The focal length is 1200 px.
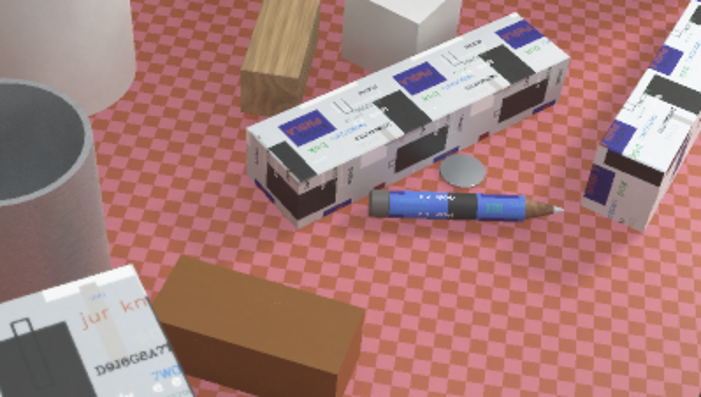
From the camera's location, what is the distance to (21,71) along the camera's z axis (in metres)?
0.620

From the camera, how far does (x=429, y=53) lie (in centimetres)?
65.2

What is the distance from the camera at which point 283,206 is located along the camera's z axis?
604mm

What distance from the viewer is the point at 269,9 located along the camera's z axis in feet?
2.210

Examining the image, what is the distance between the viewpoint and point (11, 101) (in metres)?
0.533

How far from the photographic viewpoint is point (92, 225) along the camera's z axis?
20.53 inches

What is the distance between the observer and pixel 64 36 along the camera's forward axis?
0.608 metres

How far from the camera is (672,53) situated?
0.648 m
